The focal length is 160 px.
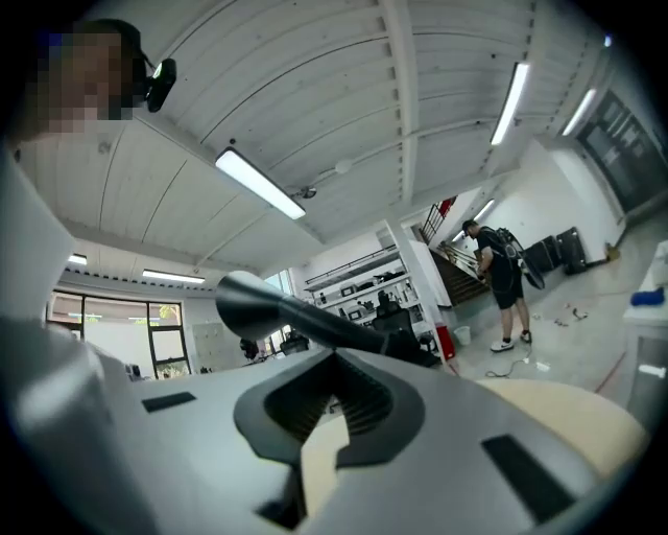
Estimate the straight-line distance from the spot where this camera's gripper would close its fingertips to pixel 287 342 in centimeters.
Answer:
246.6

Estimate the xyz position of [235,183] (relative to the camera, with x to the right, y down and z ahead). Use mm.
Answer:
(-1024, -896, 1306)

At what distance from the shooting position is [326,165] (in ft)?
5.476

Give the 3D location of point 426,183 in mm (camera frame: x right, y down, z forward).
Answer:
(1648, -1621, 2425)

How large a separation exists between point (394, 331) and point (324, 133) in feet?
7.780

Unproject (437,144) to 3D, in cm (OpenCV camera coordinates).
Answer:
(142.7, -179.0, 161.9)

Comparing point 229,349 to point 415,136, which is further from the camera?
point 229,349

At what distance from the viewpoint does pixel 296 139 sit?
1.257 meters

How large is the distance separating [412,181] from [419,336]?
224.7 centimetres

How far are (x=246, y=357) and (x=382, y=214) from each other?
506.8 centimetres

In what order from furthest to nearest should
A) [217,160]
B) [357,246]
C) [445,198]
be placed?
[357,246]
[445,198]
[217,160]

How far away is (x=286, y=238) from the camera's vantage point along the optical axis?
2.840 m

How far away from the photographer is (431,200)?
2.597 meters

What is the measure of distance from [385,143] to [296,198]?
1.342 meters

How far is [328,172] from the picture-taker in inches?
69.29

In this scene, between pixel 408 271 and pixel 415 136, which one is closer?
pixel 415 136

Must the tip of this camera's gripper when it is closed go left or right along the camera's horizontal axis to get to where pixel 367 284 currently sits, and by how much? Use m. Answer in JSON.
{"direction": "right", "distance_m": 0.519}

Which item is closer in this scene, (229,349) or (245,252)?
(245,252)

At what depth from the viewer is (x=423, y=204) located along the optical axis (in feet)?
8.651

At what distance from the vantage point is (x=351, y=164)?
141.9 cm

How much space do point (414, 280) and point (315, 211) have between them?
1959mm

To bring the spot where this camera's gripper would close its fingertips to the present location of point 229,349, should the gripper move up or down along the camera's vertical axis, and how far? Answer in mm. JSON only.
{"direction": "down", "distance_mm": 2028}

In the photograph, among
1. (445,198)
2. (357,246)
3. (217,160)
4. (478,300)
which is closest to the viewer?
(217,160)

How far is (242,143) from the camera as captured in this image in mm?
1092

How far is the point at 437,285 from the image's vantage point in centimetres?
379.0

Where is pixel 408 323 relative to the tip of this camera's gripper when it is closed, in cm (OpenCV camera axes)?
(91.1, 59.4, 170.7)

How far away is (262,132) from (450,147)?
2530 millimetres
